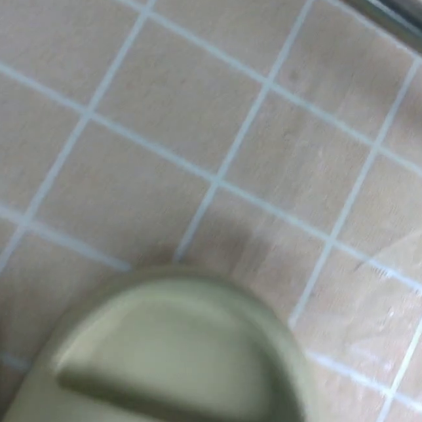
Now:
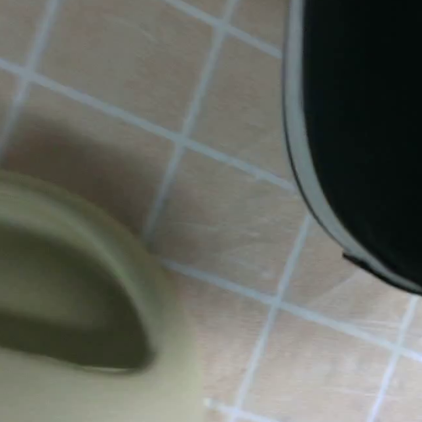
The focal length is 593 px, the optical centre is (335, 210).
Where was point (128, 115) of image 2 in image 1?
[290, 216]
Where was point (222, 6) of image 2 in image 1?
[376, 130]
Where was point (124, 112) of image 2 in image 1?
[287, 213]
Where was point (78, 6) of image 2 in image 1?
[262, 121]
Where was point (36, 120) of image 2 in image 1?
[215, 215]
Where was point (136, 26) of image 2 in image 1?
[306, 141]
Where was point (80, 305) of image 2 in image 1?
[244, 384]
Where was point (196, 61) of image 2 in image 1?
[350, 174]
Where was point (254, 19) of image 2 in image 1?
[400, 143]
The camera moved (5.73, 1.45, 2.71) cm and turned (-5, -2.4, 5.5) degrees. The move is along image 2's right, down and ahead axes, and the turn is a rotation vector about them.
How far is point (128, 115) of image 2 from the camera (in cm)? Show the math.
Match in image 1: (290, 216)
Lens distortion: small
Corrected for the turn = (290, 216) rotated by (5, 2.4, -5.5) degrees = (313, 167)
Shift in x = 313 - 128 = 185 px
Pixels from centre = 313 - 335 = -22 px
Depth = (focal length * move right - pixels from centre * move ahead) / shift = (593 * 5.73 - (-22) * 2.71) / 185 = (3397.89 - (-59.62)) / 185 = 3457.51 / 185 = 18.7 cm
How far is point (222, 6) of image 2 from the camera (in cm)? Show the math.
Match in image 1: (376, 130)
Lens distortion: small
Corrected for the turn = (376, 130) rotated by (5, 2.4, -5.5) degrees = (391, 71)
Shift in x = 391 - 222 = 169 px
Pixels from centre = 391 - 335 = 56 px
Depth = (focal length * move right - pixels from centre * move ahead) / shift = (593 * 5.73 - 56 * 2.71) / 169 = (3397.89 - 151.76) / 169 = 3246.13 / 169 = 19.2 cm
